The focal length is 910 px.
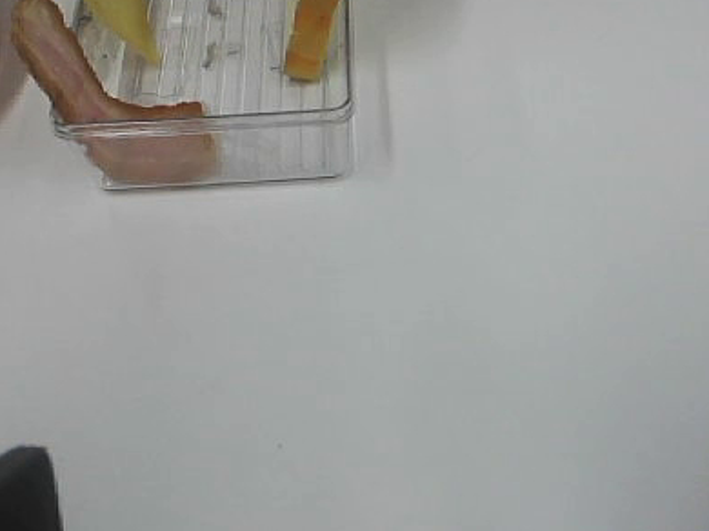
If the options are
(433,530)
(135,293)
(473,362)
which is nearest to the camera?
(433,530)

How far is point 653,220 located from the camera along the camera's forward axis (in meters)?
0.41

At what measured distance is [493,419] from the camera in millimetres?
360

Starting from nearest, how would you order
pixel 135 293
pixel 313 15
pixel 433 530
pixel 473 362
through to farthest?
pixel 433 530, pixel 473 362, pixel 135 293, pixel 313 15

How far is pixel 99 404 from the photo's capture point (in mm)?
376

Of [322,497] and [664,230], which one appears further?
[664,230]

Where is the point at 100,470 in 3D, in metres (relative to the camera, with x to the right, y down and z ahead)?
(-0.099, 0.080, 0.359)

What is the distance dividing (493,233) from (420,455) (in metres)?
0.11

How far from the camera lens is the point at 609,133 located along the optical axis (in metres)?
0.44

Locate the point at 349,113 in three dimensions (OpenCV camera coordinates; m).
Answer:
(-0.002, -0.066, 0.394)

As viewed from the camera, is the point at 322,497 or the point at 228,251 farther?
the point at 228,251

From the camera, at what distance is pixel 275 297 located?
400 millimetres

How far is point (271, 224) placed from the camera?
0.42m

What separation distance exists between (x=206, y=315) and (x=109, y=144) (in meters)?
0.09

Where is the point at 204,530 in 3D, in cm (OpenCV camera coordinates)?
(-5.6, 9.9, 34.3)

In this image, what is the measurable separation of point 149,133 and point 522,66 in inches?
7.74

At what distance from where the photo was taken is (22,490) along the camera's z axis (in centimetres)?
10.8

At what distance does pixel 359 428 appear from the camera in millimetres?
362

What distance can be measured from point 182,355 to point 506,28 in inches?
9.83

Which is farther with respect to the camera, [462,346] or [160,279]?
[160,279]

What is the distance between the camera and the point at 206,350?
387mm

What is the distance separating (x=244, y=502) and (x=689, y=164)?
0.26 m

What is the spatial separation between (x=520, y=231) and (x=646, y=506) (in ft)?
0.44
